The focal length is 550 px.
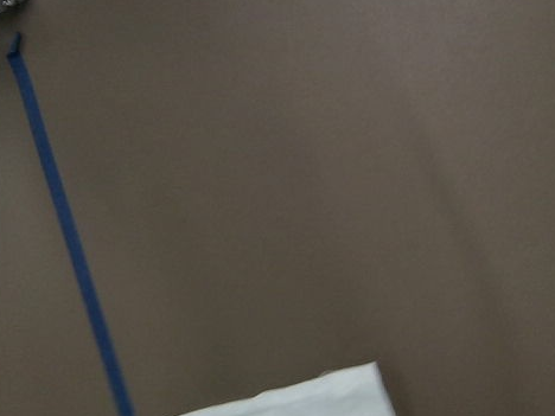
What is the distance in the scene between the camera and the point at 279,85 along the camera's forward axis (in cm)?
32.2

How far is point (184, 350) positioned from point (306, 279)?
0.275 feet

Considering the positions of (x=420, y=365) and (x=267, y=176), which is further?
(x=267, y=176)

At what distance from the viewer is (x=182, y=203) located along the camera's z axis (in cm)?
33.1

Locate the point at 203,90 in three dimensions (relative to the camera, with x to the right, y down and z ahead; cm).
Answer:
(-4.5, -7.2, 33.4)

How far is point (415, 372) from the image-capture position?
291mm

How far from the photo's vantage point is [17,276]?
0.355 metres

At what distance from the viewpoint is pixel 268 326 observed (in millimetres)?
312

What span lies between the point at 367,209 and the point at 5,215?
0.234 metres

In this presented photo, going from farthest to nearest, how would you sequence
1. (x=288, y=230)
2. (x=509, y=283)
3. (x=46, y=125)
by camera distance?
1. (x=46, y=125)
2. (x=288, y=230)
3. (x=509, y=283)

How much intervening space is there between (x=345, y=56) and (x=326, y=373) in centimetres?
17.9

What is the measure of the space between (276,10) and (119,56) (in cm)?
10.6

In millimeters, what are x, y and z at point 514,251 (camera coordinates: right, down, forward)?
(123, 23, 284)

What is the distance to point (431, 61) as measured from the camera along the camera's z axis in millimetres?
302

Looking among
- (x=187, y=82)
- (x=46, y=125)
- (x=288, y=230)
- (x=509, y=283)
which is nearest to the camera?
(x=509, y=283)

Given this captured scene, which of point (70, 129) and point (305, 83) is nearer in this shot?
point (305, 83)

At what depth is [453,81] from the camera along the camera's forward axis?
298mm

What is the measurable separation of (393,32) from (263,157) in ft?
0.336

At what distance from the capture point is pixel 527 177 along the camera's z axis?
0.285 metres

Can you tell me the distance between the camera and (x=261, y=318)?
0.314 m

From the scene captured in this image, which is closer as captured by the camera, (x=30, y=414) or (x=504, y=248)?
(x=504, y=248)

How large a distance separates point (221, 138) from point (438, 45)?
135 mm

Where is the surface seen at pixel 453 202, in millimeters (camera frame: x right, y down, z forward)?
(95, -3, 293)
